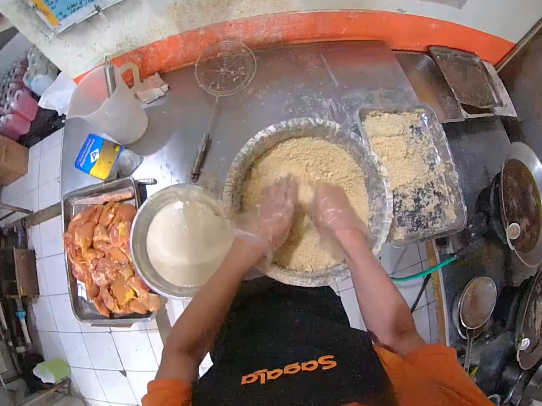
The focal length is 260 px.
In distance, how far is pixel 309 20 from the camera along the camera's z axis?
618 mm

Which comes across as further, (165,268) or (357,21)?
(357,21)

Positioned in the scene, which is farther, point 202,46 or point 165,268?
point 202,46

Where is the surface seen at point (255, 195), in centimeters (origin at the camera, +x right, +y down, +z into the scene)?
(-3.2, -1.6, 53.9)

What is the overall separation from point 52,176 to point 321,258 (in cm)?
218.7

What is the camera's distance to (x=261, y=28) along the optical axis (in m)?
0.619

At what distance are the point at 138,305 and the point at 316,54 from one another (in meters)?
0.875

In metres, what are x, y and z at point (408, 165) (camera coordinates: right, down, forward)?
(0.376, -0.105, 0.627)

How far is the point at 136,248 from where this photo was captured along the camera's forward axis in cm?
53.0

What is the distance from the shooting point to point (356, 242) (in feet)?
1.322

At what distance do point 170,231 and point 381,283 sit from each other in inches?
18.90

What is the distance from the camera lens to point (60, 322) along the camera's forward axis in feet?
4.255

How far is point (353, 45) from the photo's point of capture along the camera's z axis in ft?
2.360

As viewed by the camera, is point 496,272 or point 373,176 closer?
point 373,176

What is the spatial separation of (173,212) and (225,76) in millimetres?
410

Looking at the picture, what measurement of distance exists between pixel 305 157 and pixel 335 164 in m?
0.074

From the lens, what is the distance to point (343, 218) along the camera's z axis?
16.94 inches

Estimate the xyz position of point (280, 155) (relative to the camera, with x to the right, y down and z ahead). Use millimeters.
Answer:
(21, -107, 569)

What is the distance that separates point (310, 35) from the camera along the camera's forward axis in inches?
26.87

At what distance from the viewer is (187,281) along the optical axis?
1.784ft

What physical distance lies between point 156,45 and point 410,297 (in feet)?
5.551
